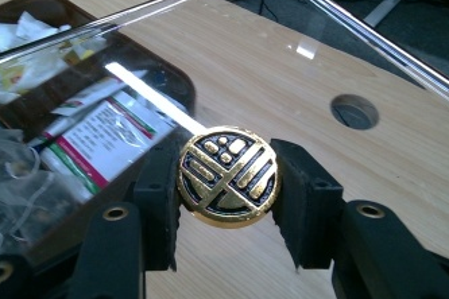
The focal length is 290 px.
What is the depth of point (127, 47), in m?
0.275
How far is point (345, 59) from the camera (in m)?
0.355
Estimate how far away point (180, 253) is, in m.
0.223
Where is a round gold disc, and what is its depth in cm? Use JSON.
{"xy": [228, 173], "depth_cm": 8.5}
